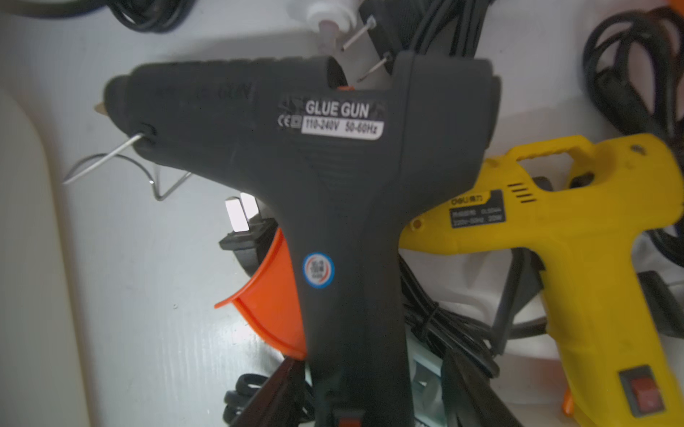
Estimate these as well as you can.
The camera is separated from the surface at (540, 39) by 11.2 centimeters.
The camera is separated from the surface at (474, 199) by 9.4 centimeters.
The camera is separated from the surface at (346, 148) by 7.3 centimeters.
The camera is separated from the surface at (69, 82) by 12.5 centimeters.
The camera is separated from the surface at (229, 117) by 8.3 centimeters.
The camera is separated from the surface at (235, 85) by 8.3 centimeters.
